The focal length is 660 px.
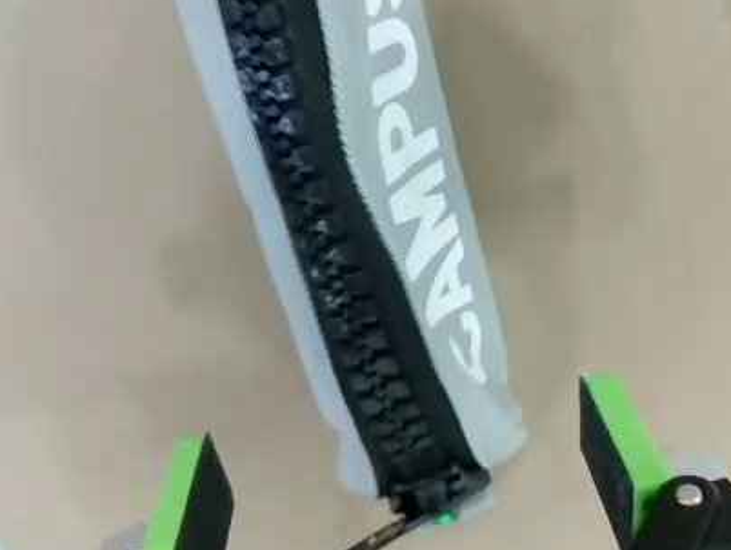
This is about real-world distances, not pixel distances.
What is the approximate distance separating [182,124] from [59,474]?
0.17 meters

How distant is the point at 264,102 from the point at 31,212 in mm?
125

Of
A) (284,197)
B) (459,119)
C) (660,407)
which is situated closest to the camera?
(284,197)

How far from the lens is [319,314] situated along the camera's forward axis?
16.9 centimetres

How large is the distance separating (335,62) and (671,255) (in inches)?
7.04

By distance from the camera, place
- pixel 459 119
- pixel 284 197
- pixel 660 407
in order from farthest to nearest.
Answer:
pixel 660 407 → pixel 459 119 → pixel 284 197

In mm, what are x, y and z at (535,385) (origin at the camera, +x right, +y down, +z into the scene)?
(72, 47, 273)

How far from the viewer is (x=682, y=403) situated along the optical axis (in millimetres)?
286

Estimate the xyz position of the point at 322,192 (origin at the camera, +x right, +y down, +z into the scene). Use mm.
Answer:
(-10, -20, 160)

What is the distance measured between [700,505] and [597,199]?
173 mm

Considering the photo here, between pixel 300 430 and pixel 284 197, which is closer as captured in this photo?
pixel 284 197

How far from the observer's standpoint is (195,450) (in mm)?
141

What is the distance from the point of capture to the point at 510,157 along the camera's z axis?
9.39 inches

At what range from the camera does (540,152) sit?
0.784 ft

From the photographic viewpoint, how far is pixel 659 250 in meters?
0.26

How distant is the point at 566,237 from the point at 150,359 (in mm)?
171

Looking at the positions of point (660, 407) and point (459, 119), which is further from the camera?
point (660, 407)

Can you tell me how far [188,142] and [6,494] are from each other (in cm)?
18.6

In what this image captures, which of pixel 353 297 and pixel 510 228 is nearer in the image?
pixel 353 297

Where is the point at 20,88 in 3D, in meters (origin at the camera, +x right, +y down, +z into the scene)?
(-0.126, -0.066, 0.210)

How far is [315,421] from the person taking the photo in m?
0.27

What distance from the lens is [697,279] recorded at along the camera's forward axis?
26.4 cm

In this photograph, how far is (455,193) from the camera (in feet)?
0.73
